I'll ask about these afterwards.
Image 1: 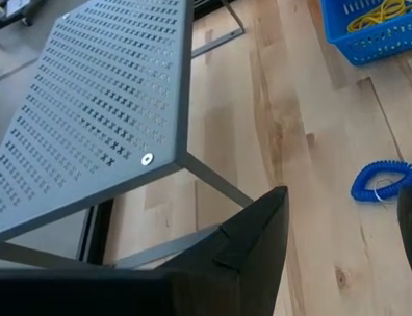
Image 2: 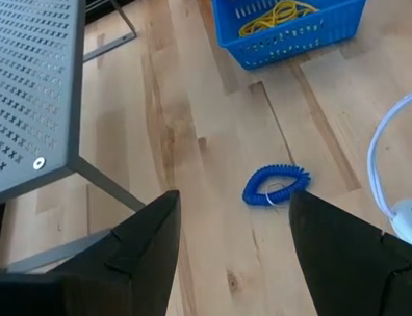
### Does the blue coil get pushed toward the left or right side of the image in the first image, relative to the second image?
Right

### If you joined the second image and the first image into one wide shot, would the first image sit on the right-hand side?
No

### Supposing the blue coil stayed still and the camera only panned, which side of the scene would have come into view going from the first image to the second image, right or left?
Right

